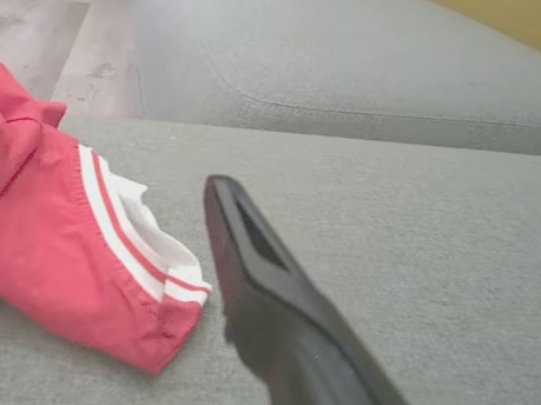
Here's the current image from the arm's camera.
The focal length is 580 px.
Q1. Report the point-to-point distance between pixel <83, 42> and pixel <324, 371>. (in metres) Digits only.
A1. 1.855

Q2. Taking depth into account, what's the distance between pixel <191, 243> and pixel <110, 217> in metres? Digits only.
A2. 0.053

Q3. I'm checking: pixel <110, 217> further than 0.5 meters from the camera? True or false?
A3. false

Q4. What distance is pixel <516, 159> from the camera at in metres? Digits only.
A4. 0.503

Q5. What's the distance between pixel <516, 159> and pixel <410, 193> in metres? Digits only.
A5. 0.149

Q6. Depth order question: does pixel <83, 42> come after pixel <324, 371> going away from the camera? True or false?
A6. true

Q7. Estimate the camera's range to pixel <410, 193>. (in metres) Digits only.
A7. 0.392

Q8. I'd like to know which is nearer the camera: pixel <406, 221> or pixel <191, 243>.
A8. pixel <191, 243>

